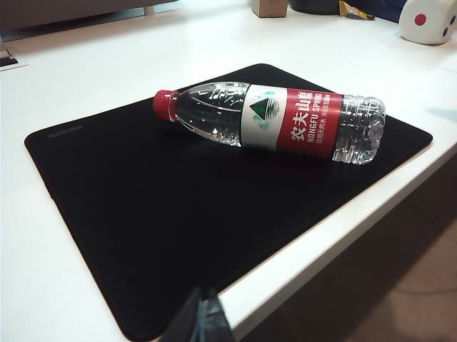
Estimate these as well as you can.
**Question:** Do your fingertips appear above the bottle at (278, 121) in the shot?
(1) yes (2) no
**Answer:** 2

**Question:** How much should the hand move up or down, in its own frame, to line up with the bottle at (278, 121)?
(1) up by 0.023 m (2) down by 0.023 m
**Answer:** 2

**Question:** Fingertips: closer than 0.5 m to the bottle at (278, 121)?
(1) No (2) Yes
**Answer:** 2

